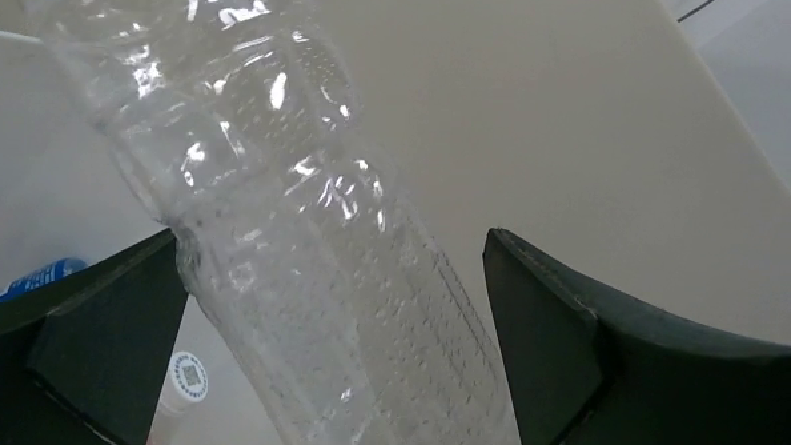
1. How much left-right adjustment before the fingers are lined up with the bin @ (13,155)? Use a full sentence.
The side-to-side move that centers the gripper on the bin @ (13,155) is 6.5 inches to the left.
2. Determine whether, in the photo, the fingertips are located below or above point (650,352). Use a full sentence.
In the photo, the fingertips are above point (650,352).
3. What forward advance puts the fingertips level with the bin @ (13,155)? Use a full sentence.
Measured along the approach axis, the fingertips are short of the bin @ (13,155) by 3.5 inches.
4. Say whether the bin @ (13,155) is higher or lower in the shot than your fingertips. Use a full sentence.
The bin @ (13,155) is higher in the shot.
